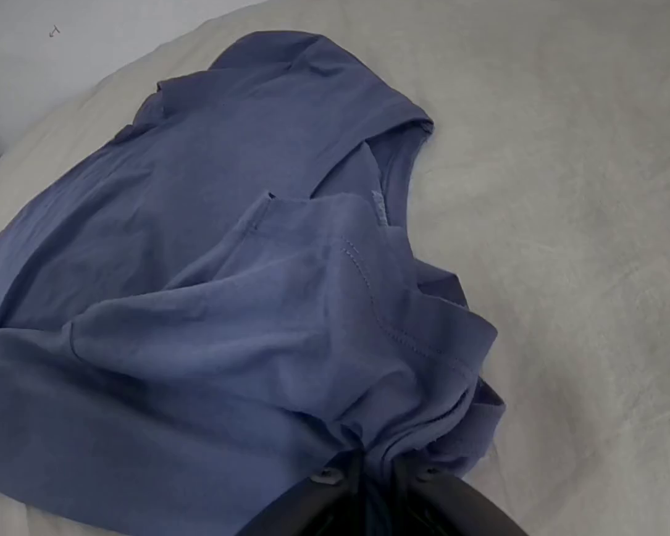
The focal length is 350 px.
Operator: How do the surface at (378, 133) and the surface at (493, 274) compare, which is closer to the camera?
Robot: The surface at (493, 274).
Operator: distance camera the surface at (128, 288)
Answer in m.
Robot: 0.214 m.
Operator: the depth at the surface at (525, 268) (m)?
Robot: 0.148 m.
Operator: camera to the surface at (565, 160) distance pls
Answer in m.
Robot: 0.177 m.
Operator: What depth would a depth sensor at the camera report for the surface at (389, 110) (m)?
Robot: 0.221 m.
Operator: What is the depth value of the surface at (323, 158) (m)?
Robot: 0.219 m.
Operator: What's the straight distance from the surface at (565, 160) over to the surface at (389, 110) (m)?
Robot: 0.118 m.
